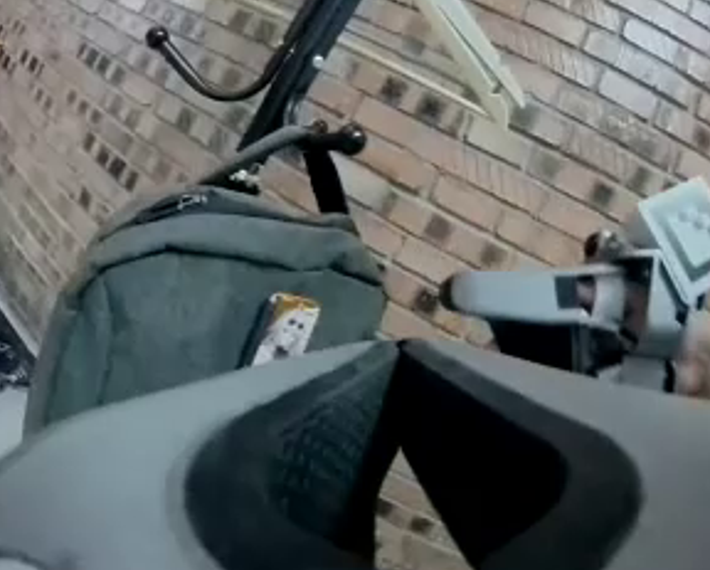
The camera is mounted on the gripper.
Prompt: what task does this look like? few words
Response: hanging up or taking down a bag

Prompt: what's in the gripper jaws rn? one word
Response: nothing

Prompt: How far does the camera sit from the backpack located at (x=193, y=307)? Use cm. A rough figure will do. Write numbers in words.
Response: Twenty-three centimetres

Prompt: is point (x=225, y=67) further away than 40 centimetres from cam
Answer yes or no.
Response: Yes

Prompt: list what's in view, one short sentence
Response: There's a grey-green backpack with a light picture card on its front, a dark rack with ball-tipped hooks, a brick-patterned surface, a pale angled piece at the top, a grey and black device on the right, and the gripper's jaws.

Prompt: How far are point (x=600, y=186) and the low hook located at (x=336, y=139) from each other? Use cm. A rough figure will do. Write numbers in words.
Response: Fifty-two centimetres

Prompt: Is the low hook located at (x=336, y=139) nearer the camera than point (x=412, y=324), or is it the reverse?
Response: The low hook located at (x=336, y=139)

